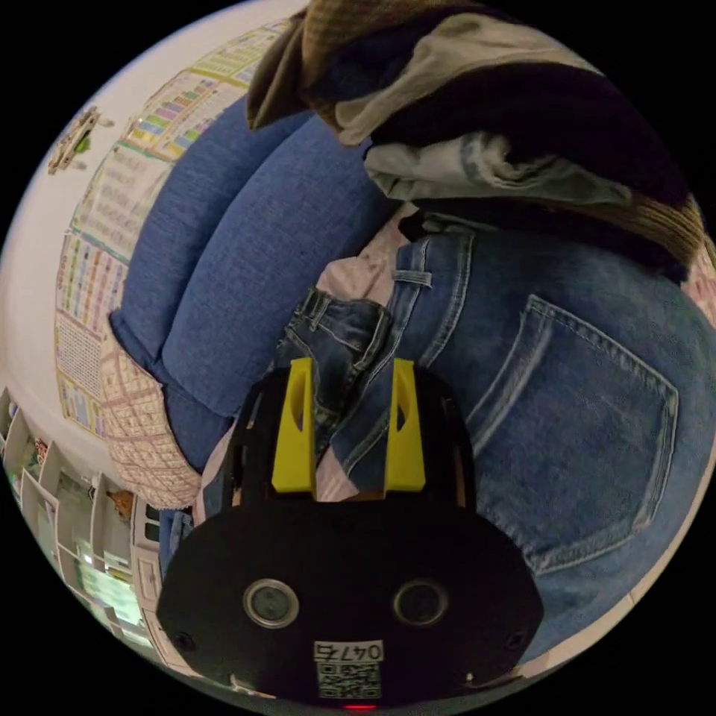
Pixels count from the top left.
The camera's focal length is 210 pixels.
**Question:** which is deeper the surface at (215,396) or the surface at (300,277)
**Answer:** the surface at (215,396)

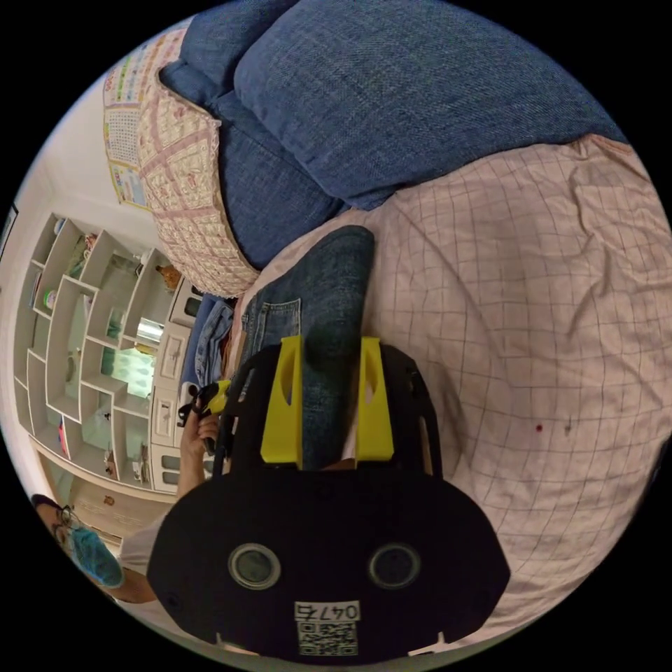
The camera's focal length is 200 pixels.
**Question:** which is deeper the surface at (243,194) or the surface at (395,178)
**Answer:** the surface at (243,194)

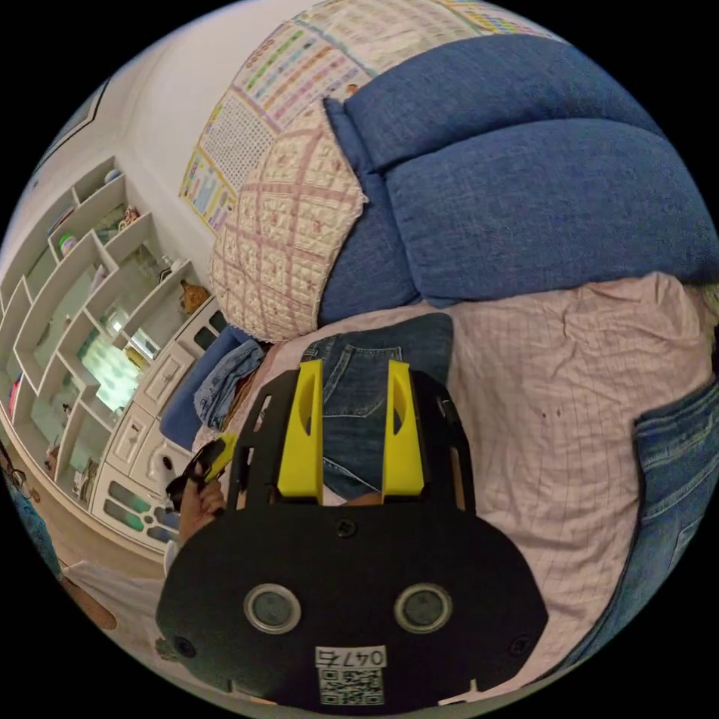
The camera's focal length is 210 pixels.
**Question:** which is deeper the surface at (221,282) or the surface at (266,298)
**Answer:** the surface at (221,282)

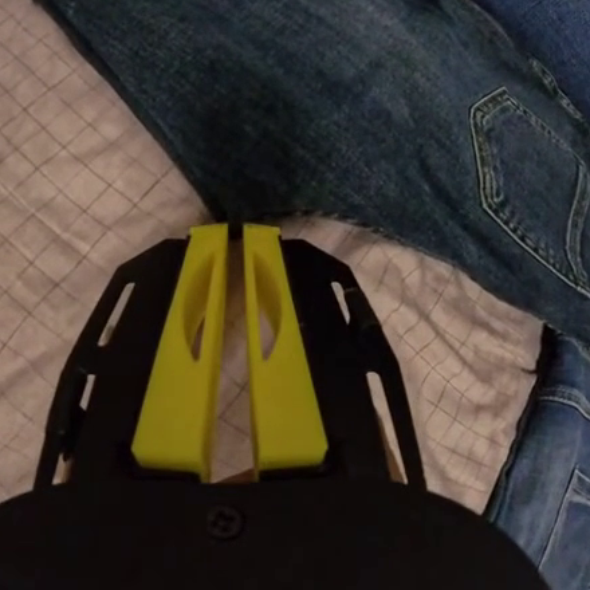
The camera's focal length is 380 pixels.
**Question:** which is deeper the surface at (83,180) or the surface at (565,452)
**Answer:** the surface at (565,452)

